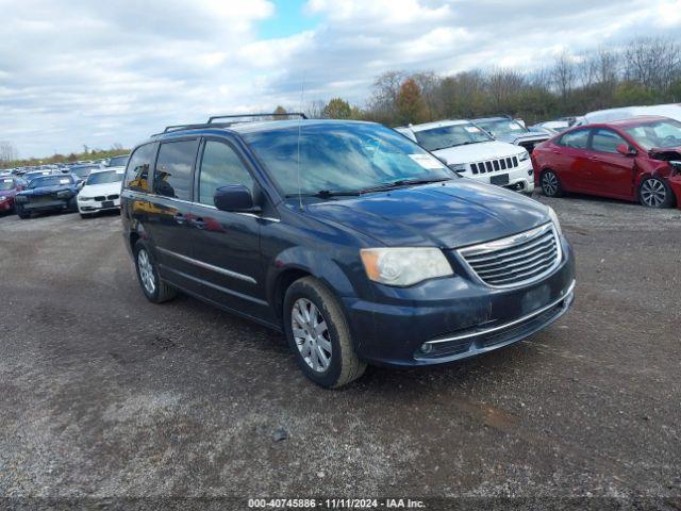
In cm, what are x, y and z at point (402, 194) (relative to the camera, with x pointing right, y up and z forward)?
(45, 44, 418)

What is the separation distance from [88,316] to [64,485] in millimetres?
3651

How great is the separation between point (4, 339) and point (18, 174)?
4668 centimetres

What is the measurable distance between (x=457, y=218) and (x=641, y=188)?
751cm

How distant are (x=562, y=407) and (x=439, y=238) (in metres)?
1.24

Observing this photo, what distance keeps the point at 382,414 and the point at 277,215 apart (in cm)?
152

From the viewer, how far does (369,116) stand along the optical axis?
38.5m

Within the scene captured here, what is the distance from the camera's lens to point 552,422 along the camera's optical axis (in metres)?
3.33

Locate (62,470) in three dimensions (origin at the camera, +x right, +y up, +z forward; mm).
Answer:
(-1606, -1238, 3369)

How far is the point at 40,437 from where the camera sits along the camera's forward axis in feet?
12.5

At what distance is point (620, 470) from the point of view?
2850mm

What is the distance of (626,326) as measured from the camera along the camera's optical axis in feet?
15.3

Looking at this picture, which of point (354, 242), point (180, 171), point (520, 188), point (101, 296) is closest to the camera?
point (354, 242)

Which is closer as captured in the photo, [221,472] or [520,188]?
[221,472]

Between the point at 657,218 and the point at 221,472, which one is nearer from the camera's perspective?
the point at 221,472

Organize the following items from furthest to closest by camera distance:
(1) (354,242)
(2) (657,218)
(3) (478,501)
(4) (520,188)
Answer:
(4) (520,188)
(2) (657,218)
(1) (354,242)
(3) (478,501)

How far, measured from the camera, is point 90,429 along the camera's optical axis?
3.82 meters

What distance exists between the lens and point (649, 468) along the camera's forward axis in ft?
9.30

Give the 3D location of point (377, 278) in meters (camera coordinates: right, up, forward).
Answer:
(0.22, -0.13, 3.43)

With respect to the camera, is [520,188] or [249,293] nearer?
[249,293]

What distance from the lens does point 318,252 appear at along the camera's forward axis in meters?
3.71

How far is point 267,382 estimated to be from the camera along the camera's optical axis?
4258 mm

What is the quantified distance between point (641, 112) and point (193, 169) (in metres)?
13.5
